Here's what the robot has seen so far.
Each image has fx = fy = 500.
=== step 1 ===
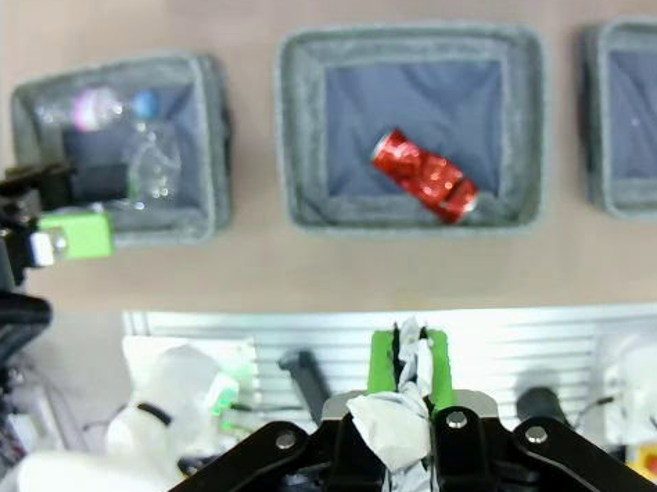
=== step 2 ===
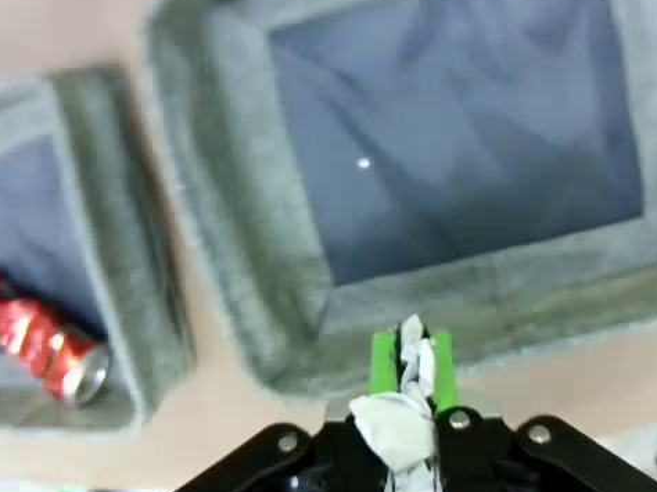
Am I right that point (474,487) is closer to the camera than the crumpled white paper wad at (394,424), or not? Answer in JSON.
{"result": true}

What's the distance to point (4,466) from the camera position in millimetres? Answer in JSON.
{"result_mm": 434}

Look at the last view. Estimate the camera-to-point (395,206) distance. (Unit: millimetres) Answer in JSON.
{"result_mm": 296}

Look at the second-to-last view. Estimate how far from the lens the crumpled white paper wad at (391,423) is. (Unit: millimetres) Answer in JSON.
{"result_mm": 110}

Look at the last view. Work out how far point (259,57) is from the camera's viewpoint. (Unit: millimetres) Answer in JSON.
{"result_mm": 278}

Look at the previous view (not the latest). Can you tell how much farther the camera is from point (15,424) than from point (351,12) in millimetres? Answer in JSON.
{"result_mm": 1489}

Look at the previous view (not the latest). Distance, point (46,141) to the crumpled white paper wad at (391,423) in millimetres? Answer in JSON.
{"result_mm": 693}

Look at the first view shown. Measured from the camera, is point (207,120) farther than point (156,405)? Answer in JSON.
{"result": false}

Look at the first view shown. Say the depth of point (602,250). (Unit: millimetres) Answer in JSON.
{"result_mm": 582}

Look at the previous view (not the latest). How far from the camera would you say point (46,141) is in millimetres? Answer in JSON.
{"result_mm": 632}

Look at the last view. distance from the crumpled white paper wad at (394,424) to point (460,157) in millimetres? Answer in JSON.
{"result_mm": 207}

